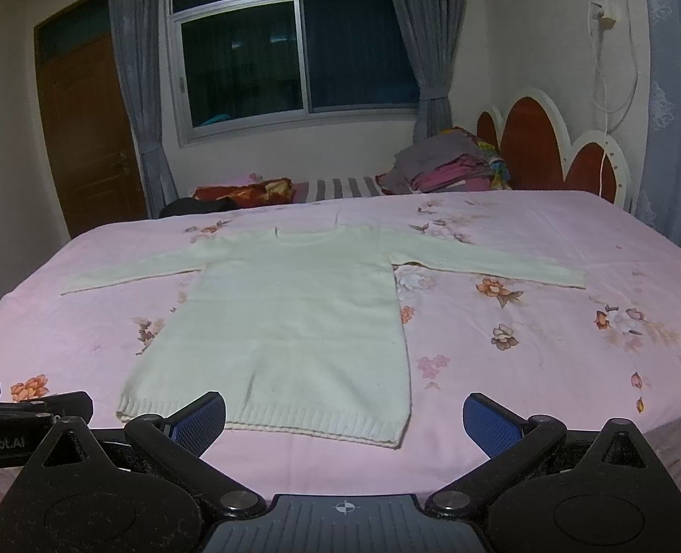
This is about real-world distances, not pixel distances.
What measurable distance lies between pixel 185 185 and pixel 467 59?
2.180 metres

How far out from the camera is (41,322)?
0.571m

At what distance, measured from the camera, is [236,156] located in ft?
7.799

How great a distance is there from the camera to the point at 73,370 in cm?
45.2

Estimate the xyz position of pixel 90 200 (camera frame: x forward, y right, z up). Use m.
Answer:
(2.350, -1.992, 0.659)

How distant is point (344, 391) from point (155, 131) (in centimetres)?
243.3

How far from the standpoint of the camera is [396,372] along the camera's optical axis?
434mm

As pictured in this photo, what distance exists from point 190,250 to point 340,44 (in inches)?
79.50

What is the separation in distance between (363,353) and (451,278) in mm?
250

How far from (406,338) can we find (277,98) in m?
2.277

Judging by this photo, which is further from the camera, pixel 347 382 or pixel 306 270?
pixel 306 270

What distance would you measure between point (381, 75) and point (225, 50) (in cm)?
109.0

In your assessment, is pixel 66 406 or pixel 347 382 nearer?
pixel 66 406

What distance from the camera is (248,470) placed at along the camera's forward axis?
323 millimetres

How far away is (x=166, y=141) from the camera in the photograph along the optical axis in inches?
88.99

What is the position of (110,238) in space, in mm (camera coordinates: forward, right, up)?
(958, -713, 134)

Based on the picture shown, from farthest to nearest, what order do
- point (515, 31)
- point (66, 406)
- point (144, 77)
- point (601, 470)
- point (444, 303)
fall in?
point (144, 77)
point (515, 31)
point (444, 303)
point (66, 406)
point (601, 470)

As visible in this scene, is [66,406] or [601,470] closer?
[601,470]

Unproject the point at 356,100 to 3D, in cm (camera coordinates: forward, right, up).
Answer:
(228.8, 10.8, 121.7)

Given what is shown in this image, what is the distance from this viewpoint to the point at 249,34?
6.660 ft

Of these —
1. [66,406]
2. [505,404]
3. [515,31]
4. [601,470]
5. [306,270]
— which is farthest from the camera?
[515,31]

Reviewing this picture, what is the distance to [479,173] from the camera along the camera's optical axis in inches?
68.99

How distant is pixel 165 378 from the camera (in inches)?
17.19
